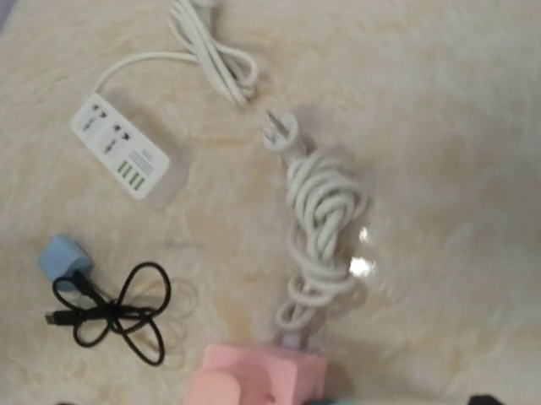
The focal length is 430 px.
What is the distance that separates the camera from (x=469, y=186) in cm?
30.6

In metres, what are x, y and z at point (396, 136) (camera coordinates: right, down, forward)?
(0.106, -0.054, 0.339)

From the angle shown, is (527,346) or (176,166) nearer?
(527,346)

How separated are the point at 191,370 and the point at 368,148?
235 millimetres

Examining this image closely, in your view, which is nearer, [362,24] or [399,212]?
[399,212]

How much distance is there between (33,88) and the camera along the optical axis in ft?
1.826

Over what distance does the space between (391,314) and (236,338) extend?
124mm

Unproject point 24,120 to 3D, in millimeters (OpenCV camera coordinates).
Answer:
(-333, -114, 541)

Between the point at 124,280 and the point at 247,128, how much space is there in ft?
0.602

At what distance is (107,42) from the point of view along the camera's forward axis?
20.53 inches

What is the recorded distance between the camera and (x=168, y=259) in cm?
38.2

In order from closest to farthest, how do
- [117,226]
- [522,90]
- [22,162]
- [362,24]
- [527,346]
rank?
[527,346], [522,90], [362,24], [117,226], [22,162]

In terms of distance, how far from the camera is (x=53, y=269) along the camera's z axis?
39.2cm

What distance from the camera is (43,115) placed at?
52.6 cm

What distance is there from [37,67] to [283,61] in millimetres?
392

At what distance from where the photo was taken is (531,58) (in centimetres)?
31.6

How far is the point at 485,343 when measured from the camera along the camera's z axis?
269 millimetres
